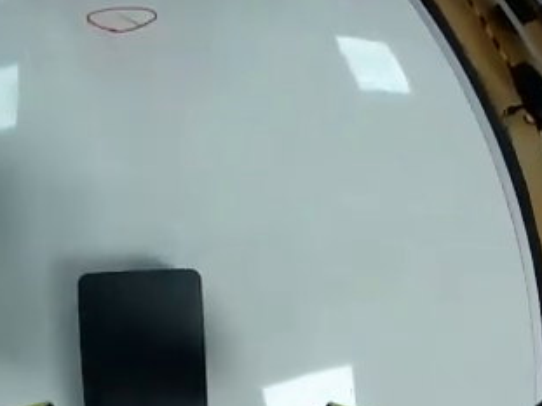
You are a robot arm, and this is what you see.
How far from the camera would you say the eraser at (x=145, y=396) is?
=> Around 114 mm
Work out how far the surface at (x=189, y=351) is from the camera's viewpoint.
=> Around 125 mm
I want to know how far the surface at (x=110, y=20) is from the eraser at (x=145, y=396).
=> Around 225 mm
